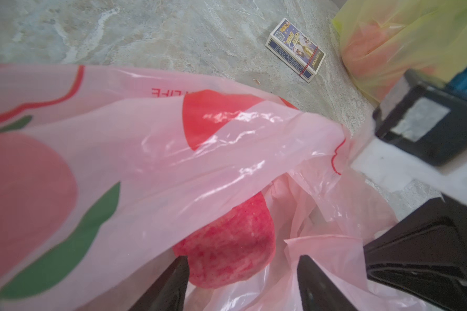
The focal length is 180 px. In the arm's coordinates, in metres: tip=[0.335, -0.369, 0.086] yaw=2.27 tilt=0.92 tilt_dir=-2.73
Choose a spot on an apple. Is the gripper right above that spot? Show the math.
Apple: pixel (232, 249)
Spot straight below the gripper: (228, 255)
Error right in the picture ~ 0.003 m
Error up in the picture ~ 0.003 m
Picture right, in the arm's axes = (cos(yaw), sin(yaw)) = (cos(2.27), sin(2.27)) = (-0.644, 0.765)
Picture up, in the arm's axes = (-sin(yaw), cos(yaw)) = (-0.765, -0.644)
Move = error right * picture right + error up * picture up = 0.003 * (-0.644, 0.765) + 0.003 * (-0.765, -0.644) = (-0.004, 0.000) m
New position = tip + move = (0.335, -0.369) + (-0.004, 0.000) = (0.331, -0.369) m
Distance to move = sqrt((-0.004)**2 + 0.000**2) = 0.004 m
Lined up (within 0.02 m)? 0.004 < 0.02, so yes
